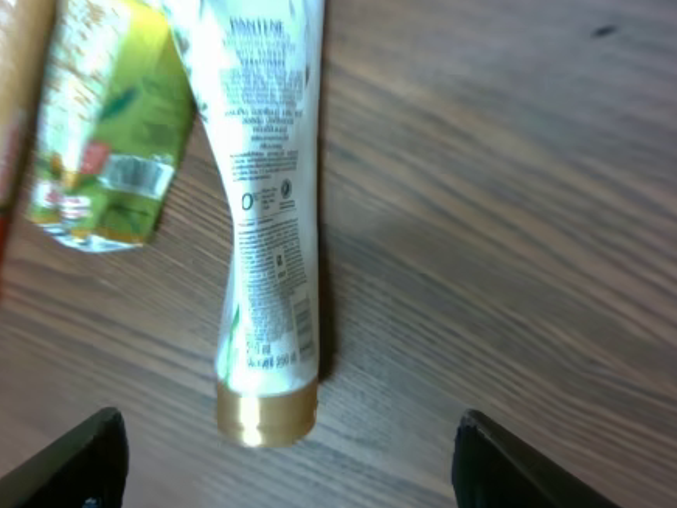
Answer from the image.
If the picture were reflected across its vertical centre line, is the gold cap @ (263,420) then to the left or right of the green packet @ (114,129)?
left
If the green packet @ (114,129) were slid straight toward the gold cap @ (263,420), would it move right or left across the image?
right
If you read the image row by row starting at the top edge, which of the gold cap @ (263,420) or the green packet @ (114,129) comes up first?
the green packet
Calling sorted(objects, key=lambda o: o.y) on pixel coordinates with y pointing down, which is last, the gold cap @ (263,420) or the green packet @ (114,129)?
the gold cap
